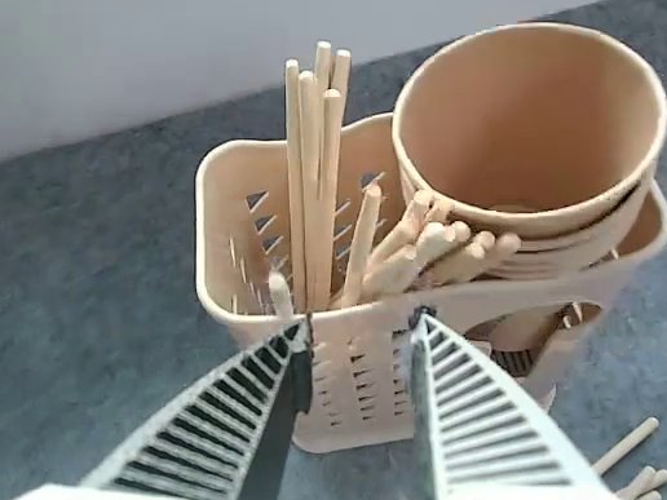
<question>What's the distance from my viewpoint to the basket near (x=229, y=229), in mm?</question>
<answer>Roughly 226 mm.</answer>
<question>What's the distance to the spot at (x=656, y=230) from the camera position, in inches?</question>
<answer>About 7.3 in.</answer>
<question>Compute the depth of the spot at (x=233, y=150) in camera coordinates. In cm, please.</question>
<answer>It's 21.3 cm away.</answer>
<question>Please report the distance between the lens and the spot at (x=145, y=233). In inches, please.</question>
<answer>Approximately 15.6 in.</answer>
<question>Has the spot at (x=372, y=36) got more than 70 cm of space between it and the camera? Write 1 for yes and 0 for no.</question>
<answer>0</answer>
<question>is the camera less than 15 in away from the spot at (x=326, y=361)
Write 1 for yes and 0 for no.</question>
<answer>1</answer>
